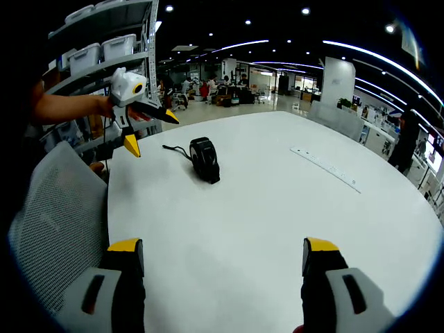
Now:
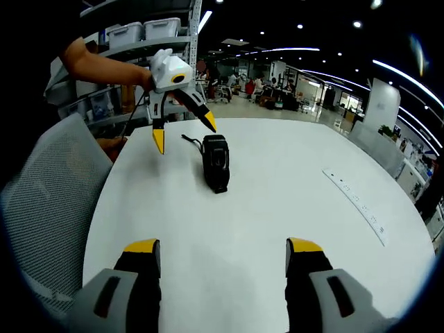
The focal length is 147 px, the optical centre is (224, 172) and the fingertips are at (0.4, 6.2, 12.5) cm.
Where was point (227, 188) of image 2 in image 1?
[220, 177]
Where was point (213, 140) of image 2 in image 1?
[200, 142]
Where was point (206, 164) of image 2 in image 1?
[197, 163]
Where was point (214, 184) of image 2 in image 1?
[209, 177]
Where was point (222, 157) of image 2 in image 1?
[212, 154]
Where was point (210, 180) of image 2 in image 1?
[204, 174]
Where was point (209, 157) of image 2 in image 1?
[200, 156]
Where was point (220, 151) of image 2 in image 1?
[209, 149]
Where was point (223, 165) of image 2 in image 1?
[212, 160]
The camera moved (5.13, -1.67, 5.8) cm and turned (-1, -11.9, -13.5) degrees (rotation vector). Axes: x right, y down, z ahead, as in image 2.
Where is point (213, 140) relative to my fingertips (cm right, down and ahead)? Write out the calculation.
Match in image 1: (200, 142)
Lens distortion: small
With the camera's turn undone = (200, 142) rotated by (1, 11.9, 13.5) degrees = (238, 138)
Parallax in x = 238 − 213 = 25 px
Pixels from centre = 238 − 224 = 14 px
Depth = (focal length × move right − pixels from centre × move ahead) / parallax = (147 × 5.13 − 14 × 5.8) / 25 = (754.11 − 81.2) / 25 = 672.91 / 25 = 26.9 cm
Right of the camera = (x − centre x) × depth / focal length = (213 − 224) × 26.9 / 147 = -2.0 cm
Down from the camera = (y − centre y) × depth / focal length = (140 − 172) × 26.9 / 147 = -5.9 cm
Offset = (right, down, depth) − fingertips = (-2.0, -5.9, 26.9) − (0.4, 6.2, 12.5) = (-2.4, -12.1, 14.4) cm
Would closing now pinch that exact spot? no
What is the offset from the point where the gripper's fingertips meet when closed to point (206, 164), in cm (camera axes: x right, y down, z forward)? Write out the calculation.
Match in image 1: (197, 163)
Lens distortion: small
With the camera's turn undone = (197, 163) rotated by (1, 11.9, 13.5) degrees = (231, 158)
Parallax in x = 231 − 206 = 25 px
Pixels from centre = 231 − 224 = 7 px
Depth = (focal length × move right − pixels from centre × move ahead) / parallax = (147 × 5.13 − 7 × 5.8) / 25 = (754.11 − 40.6) / 25 = 713.51 / 25 = 28.5 cm
Right of the camera = (x − centre x) × depth / focal length = (206 − 224) × 28.5 / 147 = -3.5 cm
Down from the camera = (y − centre y) × depth / focal length = (164 − 172) × 28.5 / 147 = -1.6 cm
Offset = (right, down, depth) − fingertips = (-3.5, -1.6, 28.5) − (0.4, 6.2, 12.5) = (-3.9, -7.8, 16.0) cm
Would closing now pinch that exact spot? no
